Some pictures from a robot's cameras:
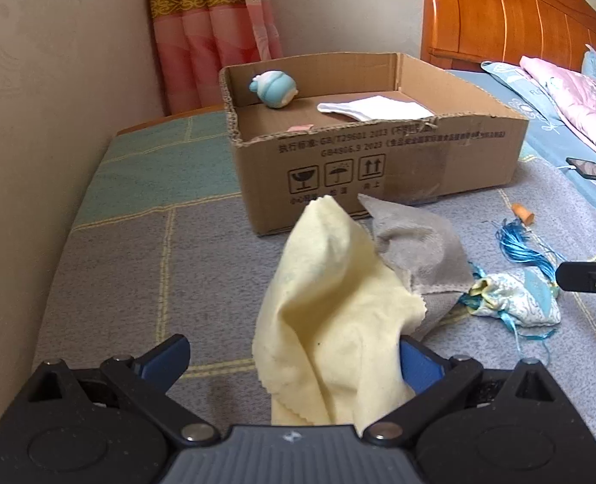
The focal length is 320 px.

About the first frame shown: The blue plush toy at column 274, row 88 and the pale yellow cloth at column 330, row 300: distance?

28.4 centimeters

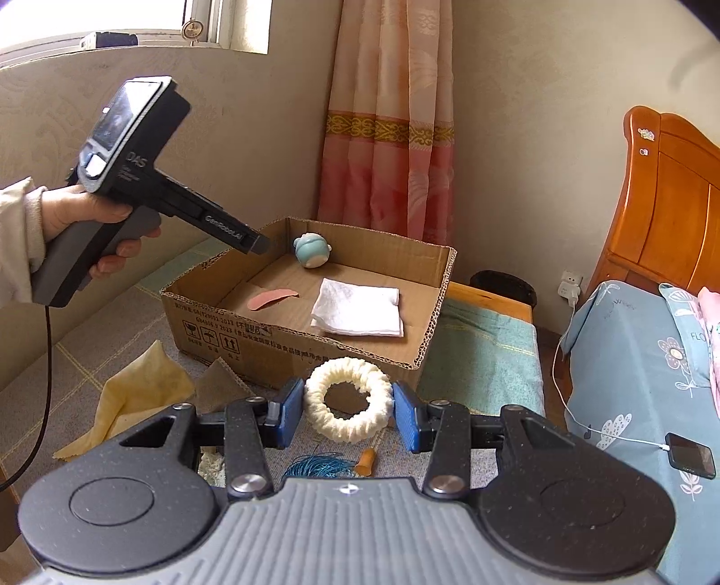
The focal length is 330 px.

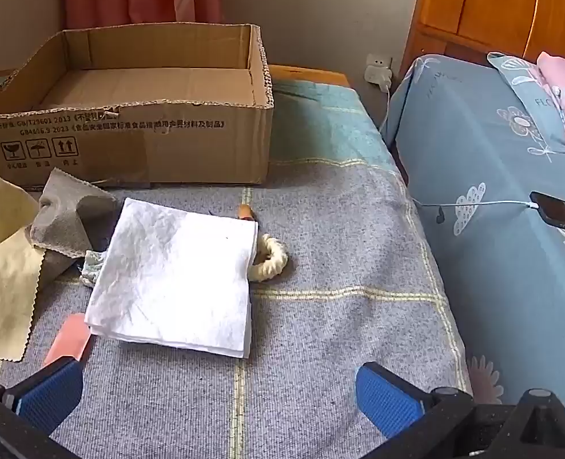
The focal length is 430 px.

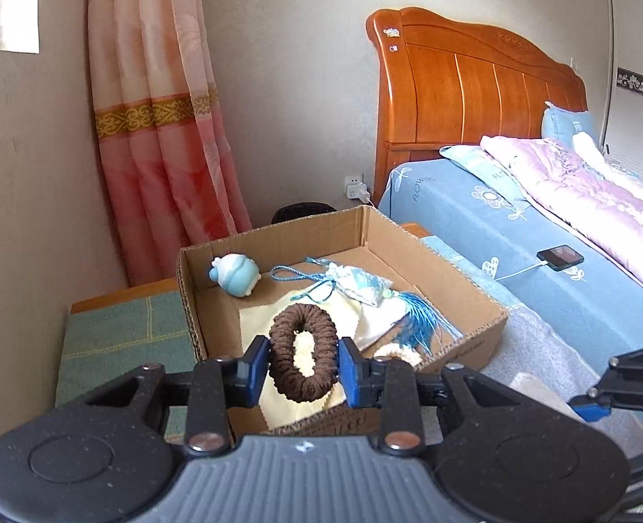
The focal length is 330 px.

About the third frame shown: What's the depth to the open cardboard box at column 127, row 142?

31.2 centimeters

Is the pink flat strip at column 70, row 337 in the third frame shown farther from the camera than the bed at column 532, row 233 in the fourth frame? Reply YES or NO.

NO

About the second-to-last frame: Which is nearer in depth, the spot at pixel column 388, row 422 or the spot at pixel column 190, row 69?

the spot at pixel column 388, row 422

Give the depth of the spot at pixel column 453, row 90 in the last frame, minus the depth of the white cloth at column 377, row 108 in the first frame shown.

79.5 centimeters

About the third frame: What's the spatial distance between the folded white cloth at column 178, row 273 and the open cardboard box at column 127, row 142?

12.2 centimeters

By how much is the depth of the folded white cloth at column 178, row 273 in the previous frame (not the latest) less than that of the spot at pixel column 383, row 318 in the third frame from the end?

9.6 centimeters

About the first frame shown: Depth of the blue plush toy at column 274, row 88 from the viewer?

34.3 centimeters

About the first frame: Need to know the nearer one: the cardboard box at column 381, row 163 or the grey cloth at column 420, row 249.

the grey cloth

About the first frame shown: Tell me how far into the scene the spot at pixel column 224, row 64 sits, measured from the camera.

70.3 centimeters

